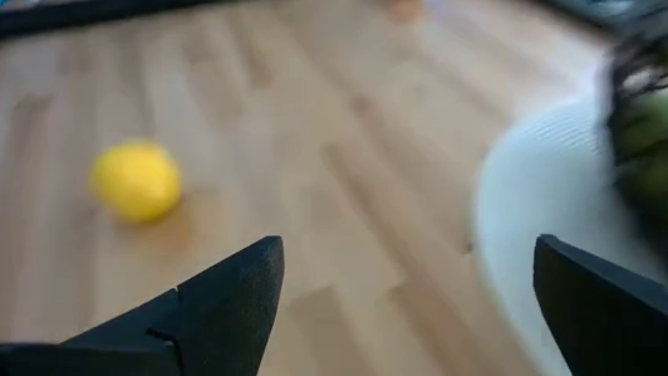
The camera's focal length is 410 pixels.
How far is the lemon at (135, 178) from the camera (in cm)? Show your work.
Actual size: about 5.8 cm
Edges: (114, 147), (160, 215)
Apparent size = sqrt((160 - 114)^2 + (215 - 147)^2) = 82 px
Depth = focal length * actual size / apparent size = 410 * 5.8 / 82 = 29.0 cm
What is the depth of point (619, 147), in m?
0.257
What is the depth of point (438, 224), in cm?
29.6
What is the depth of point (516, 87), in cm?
43.8
